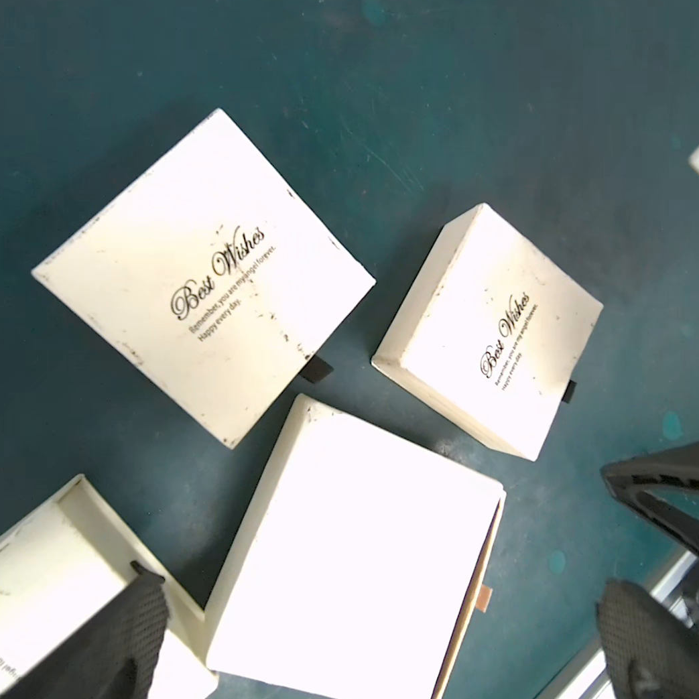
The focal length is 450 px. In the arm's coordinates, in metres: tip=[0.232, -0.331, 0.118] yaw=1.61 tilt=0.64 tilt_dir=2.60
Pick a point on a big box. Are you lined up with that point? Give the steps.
Big box: pixel (359, 557)
Going straight down, the gripper lands at: (314, 517)
Offset right in the image ≈ 0.016 m
Offset up in the image ≈ -0.015 m
Image right, in the arm's axes = (cos(yaw), sin(yaw)) = (cos(1.61), sin(1.61)) = (-0.039, 0.999)
Image up, in the arm's axes = (-sin(yaw), cos(yaw)) = (-0.999, -0.039)
Move = offset right × image right + offset up × image up = 0.016 × (-0.039, 0.999) + (-0.015) × (-0.999, -0.039) = (0.014, 0.017) m
Target = tip + move = (0.232, -0.331) + (0.014, 0.017) = (0.246, -0.314) m
Distance to move = √(0.014² + 0.017²) = 0.022 m
Lined up (within 0.02 m)? 0.022 ≥ 0.02, so no
